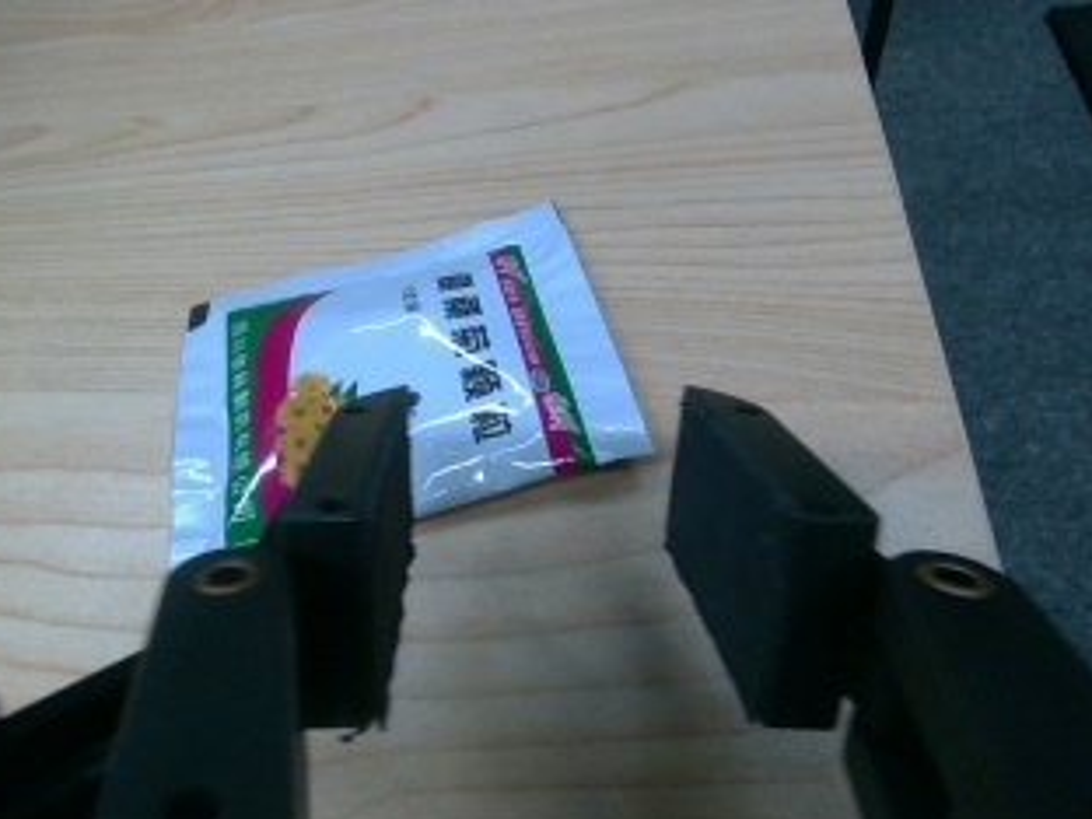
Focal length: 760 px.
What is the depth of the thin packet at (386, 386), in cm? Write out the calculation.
True size ≈ 8.5 cm
Edges: (177, 445), (605, 326)
Size in pixels = sqrt((605 - 177)^2 + (445 - 326)^2) = 444 px
Distance from the camera = focal length * true size / size in pixels = 760 * 8.5 / 444 = 14.5 cm
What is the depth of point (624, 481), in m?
0.132
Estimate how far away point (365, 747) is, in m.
0.114
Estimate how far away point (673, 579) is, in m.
0.121
